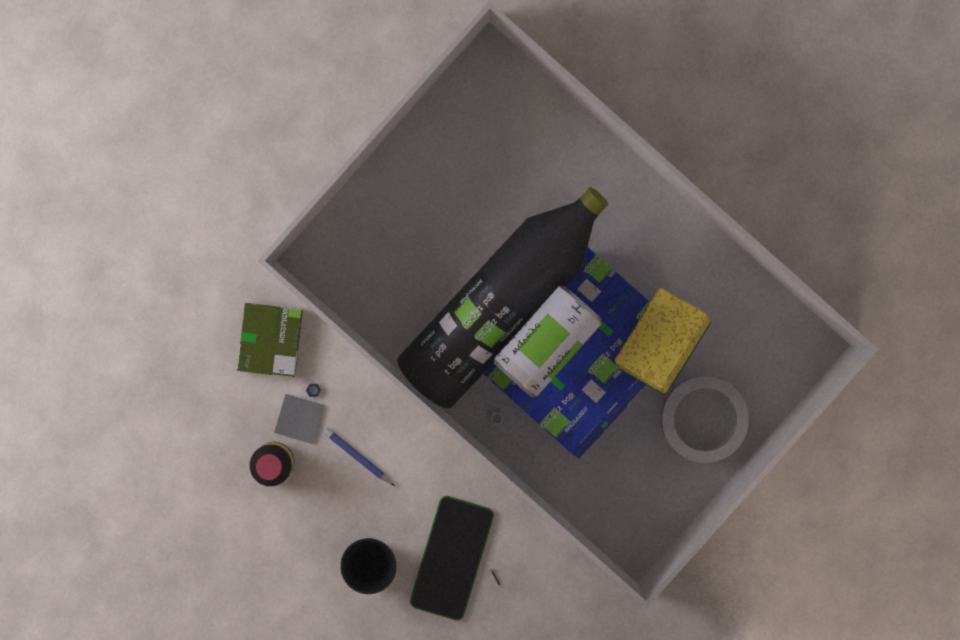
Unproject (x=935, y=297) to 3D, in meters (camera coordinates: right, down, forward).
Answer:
(0.553, -0.027, 4.100)

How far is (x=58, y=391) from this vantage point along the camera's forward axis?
4101 millimetres

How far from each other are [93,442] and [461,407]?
0.449 m

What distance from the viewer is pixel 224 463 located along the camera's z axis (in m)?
4.103

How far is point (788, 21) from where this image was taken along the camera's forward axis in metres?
4.094

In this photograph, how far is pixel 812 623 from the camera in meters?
4.106

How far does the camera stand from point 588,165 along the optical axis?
13.430ft

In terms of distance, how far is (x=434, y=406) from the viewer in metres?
4.004

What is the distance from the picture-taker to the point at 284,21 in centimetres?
409.3

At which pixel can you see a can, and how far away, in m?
(547, 341), 3.899 m

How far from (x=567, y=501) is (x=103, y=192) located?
67.7 centimetres

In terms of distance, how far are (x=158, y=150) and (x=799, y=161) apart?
77.8cm

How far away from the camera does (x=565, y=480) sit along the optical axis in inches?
161.43

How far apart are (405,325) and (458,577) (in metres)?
0.312

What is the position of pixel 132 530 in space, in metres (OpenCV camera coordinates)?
(-0.422, 0.256, 4.104)
